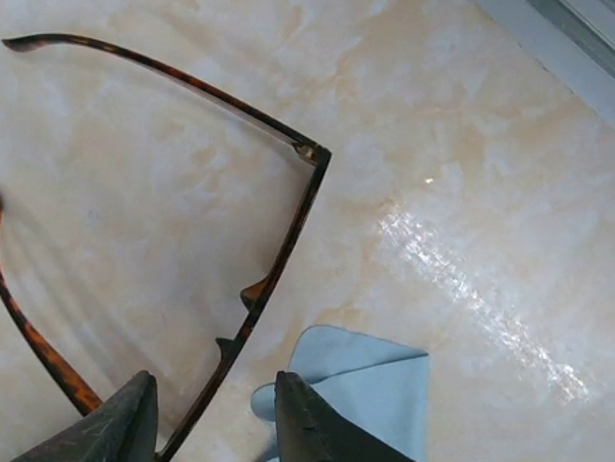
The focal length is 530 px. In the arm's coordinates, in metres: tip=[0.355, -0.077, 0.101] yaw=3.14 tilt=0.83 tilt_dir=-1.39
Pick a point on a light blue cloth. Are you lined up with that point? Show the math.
Light blue cloth: pixel (372, 379)
Spot straight below the gripper: (259, 343)
Offset right in the picture ≈ 0.048 m
Offset up in the picture ≈ -0.014 m
Picture right, in the arm's axes = (cos(yaw), sin(yaw)) = (cos(3.14), sin(3.14)) = (-1.000, 0.002)
Picture up, in the arm's axes = (-sin(yaw), cos(yaw)) = (-0.002, -1.000)
Move = offset right × picture right + offset up × picture up = 0.048 × (-1.000, 0.002) + (-0.014) × (-0.002, -1.000) = (-0.048, 0.014) m
New position = tip + move = (0.355, -0.077) + (-0.048, 0.014) = (0.307, -0.063) m
Distance to move = √((-0.048)² + 0.014²) = 0.050 m
Lined up (within 0.02 m)? 0.050 ≥ 0.02, so no
